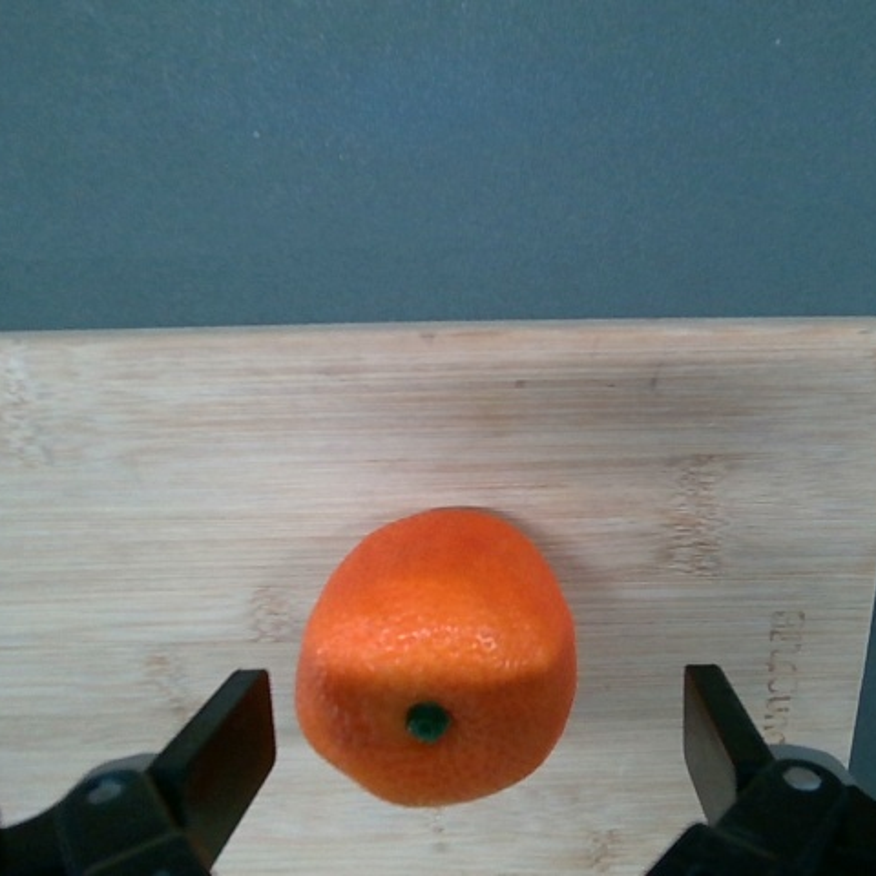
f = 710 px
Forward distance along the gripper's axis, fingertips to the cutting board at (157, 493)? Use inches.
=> Approx. 1.3 in.
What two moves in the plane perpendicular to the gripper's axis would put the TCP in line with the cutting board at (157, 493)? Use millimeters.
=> It's 91 mm to the left and 46 mm up in the gripper's frame.
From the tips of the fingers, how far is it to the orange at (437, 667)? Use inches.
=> Around 0.8 in to the orange at (437, 667).
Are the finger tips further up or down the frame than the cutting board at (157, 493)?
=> In the frame, the finger tips appear further down.
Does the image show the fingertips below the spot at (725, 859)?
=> No.
